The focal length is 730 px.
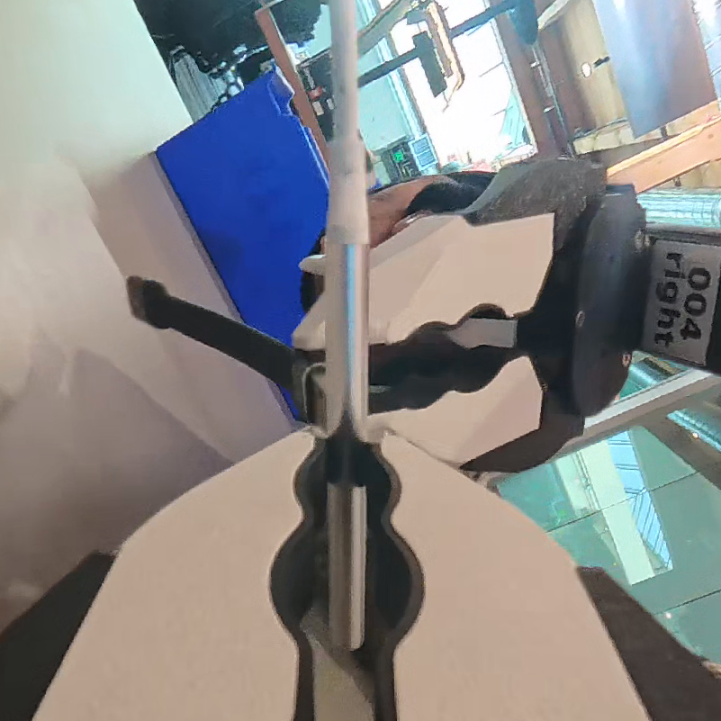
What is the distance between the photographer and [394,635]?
87 millimetres

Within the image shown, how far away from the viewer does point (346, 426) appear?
13.2 cm

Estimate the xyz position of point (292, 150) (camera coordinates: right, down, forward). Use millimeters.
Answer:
(-47, -135, 534)

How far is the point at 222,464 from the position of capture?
0.374 meters

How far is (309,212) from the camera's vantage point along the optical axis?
0.543 meters

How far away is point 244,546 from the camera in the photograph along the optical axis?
93 mm

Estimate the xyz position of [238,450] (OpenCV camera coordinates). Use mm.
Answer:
(-70, 56, 412)

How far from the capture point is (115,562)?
0.089 meters

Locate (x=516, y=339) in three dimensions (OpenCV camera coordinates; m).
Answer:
(0.052, -0.004, 0.250)

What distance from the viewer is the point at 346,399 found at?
5.11 inches

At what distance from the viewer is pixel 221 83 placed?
453.2 centimetres

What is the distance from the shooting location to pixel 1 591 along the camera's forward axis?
17.0 cm
